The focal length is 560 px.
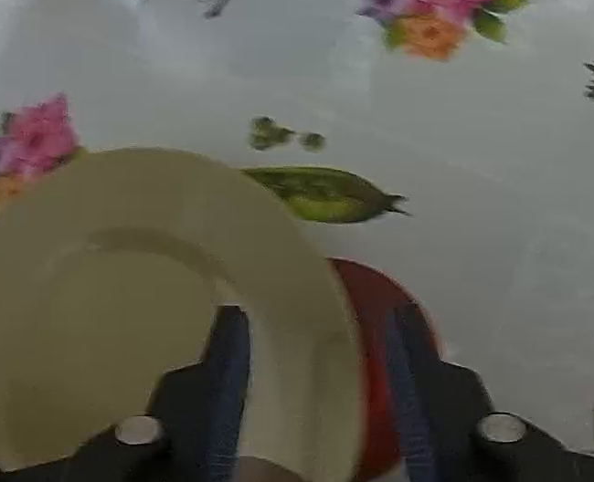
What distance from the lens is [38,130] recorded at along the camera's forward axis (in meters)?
0.207

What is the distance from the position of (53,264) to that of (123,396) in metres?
0.048

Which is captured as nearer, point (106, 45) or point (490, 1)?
point (490, 1)

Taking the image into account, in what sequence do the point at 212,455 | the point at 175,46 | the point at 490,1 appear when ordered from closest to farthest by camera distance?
the point at 212,455 < the point at 490,1 < the point at 175,46

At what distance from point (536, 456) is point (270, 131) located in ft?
0.452

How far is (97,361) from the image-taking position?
0.157 meters

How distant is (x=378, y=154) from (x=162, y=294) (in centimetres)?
7.8

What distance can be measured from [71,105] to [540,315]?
0.185m

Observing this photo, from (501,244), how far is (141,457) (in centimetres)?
11.8

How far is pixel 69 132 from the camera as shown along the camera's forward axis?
0.665ft

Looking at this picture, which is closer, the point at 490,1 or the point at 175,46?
the point at 490,1

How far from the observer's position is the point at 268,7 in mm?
201

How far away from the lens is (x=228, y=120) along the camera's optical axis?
0.617 feet

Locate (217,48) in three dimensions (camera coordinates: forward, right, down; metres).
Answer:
(0.199, -0.030, -0.071)

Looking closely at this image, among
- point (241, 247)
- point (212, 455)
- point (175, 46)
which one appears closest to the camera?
point (212, 455)

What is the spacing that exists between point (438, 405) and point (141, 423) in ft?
0.152

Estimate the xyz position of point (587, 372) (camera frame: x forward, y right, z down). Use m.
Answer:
(0.138, 0.079, 0.038)

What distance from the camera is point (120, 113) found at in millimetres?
200

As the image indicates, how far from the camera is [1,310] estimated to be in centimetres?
16.5

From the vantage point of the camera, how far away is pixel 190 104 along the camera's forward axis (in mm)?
194

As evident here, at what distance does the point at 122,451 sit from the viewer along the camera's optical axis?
0.242 feet

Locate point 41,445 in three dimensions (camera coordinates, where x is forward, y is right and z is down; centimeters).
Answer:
(15.2, -7.8, 6.5)
